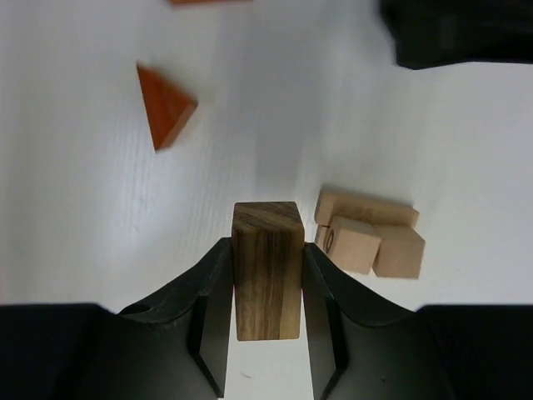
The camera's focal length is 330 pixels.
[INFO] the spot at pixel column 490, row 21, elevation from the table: 12.8cm.
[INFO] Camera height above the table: 25.2cm.
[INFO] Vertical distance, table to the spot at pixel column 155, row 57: 0.0cm.
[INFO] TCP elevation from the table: 11.4cm.
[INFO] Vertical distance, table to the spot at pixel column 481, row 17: 12.8cm.
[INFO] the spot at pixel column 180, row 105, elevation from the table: 2.7cm.
